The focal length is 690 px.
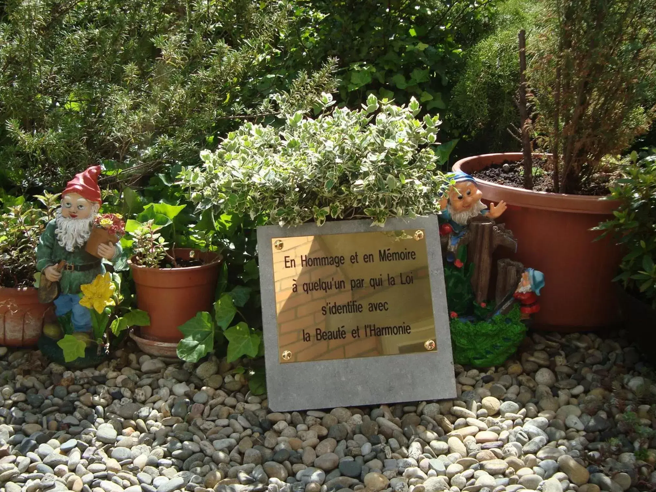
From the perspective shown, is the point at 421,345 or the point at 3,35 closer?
the point at 421,345

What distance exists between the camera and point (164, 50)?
3556 millimetres

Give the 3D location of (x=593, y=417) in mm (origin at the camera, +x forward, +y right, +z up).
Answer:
(2793, 1077, -696)

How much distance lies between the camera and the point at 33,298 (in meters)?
3.18

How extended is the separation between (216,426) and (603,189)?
7.32ft

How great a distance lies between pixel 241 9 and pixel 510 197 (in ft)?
6.46

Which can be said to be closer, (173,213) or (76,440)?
(76,440)

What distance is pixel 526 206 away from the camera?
326cm

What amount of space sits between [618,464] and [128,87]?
2.95 meters

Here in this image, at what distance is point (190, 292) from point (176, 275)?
12 centimetres

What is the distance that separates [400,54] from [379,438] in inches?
101

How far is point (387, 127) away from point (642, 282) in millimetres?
1298

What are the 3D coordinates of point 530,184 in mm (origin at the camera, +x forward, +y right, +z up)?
(3510, 1032, 314)

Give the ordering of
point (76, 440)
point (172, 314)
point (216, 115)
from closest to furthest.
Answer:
point (76, 440), point (172, 314), point (216, 115)

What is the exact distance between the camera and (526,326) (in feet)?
10.4

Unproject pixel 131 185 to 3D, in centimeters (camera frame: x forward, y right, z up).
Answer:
(397, -113, 35)

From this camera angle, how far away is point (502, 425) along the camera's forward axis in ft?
9.11

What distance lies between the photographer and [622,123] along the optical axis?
3273 mm

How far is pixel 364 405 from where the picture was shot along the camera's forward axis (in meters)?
2.87

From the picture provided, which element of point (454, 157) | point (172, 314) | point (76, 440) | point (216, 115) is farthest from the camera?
point (454, 157)

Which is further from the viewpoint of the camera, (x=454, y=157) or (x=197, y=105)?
(x=454, y=157)

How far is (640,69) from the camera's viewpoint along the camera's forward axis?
3.15 m

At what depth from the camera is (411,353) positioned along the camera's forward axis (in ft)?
9.54
